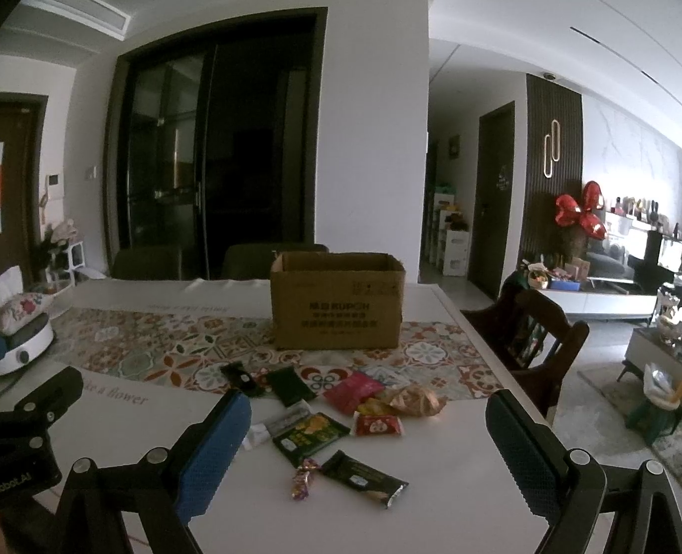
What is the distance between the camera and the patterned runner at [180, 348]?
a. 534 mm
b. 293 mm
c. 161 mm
a

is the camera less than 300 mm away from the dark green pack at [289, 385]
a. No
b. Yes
a

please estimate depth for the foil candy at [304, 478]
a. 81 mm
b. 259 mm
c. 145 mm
b

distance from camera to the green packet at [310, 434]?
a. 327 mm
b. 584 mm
a

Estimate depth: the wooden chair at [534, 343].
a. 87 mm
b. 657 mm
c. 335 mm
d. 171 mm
b

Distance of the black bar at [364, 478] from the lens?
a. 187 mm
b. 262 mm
b

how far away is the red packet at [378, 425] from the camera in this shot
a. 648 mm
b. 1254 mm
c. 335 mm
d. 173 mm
c

